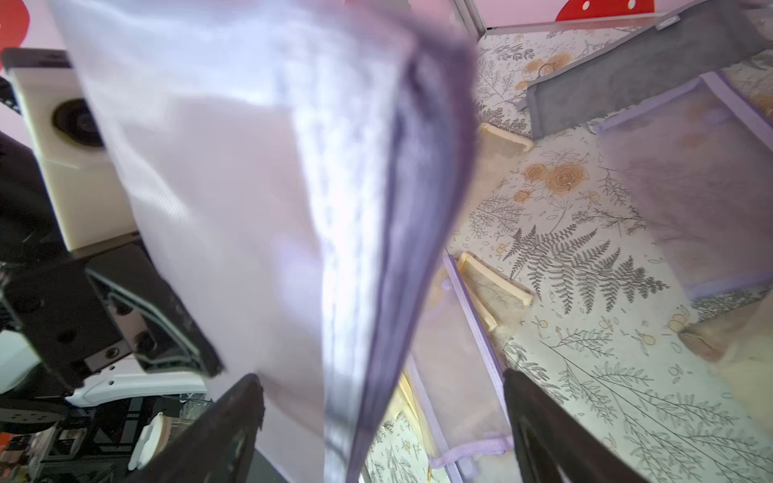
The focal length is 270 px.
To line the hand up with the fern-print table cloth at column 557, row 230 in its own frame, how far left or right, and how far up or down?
right by 22.4 cm and down by 6.1 cm

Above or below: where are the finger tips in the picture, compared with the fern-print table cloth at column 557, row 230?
below

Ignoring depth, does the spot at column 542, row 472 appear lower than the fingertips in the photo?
yes

